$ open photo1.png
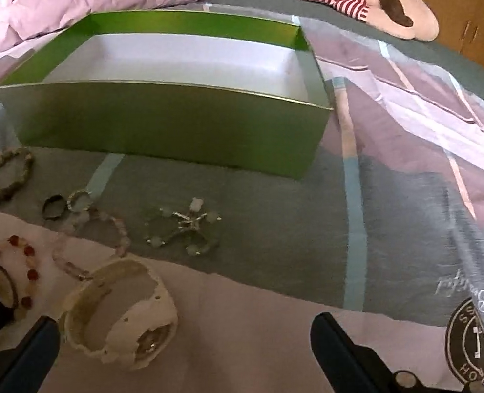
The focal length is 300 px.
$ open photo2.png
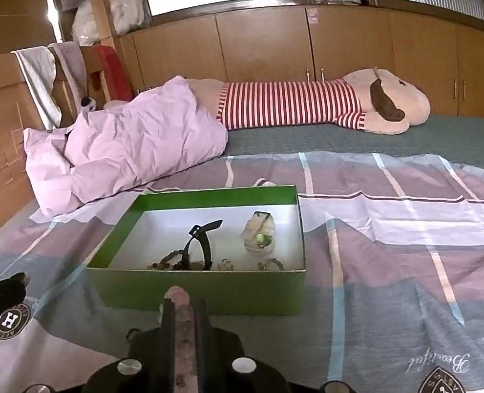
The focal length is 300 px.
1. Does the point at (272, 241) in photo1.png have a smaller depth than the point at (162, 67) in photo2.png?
Yes.
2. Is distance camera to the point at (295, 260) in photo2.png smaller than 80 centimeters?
Yes.
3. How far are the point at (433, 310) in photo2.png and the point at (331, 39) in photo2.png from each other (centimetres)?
About 117.2 centimeters.
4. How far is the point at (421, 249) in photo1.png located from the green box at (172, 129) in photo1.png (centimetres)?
About 23.0 centimeters.
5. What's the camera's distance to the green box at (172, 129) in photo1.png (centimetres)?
About 22.1 centimeters.
